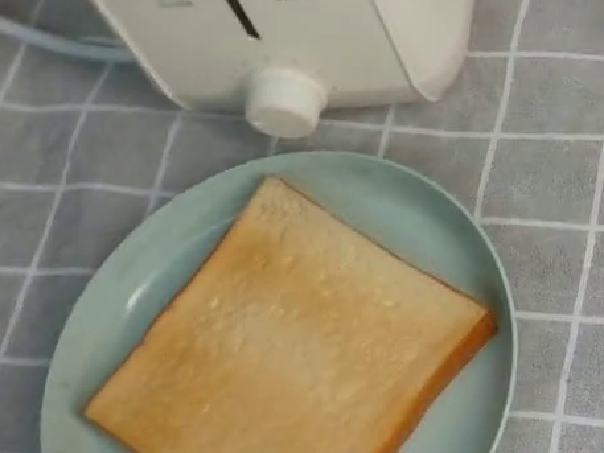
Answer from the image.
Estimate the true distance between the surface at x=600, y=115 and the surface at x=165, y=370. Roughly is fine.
~20 cm
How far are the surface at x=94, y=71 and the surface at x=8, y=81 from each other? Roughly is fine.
~5 cm
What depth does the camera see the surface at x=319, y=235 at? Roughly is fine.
~48 cm
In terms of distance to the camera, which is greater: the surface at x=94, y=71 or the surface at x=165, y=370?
The surface at x=94, y=71
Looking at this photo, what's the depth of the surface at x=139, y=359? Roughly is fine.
~49 cm
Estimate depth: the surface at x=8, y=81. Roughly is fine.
~61 cm
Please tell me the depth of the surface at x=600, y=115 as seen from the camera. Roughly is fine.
~48 cm
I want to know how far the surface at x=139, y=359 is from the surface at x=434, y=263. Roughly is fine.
~12 cm
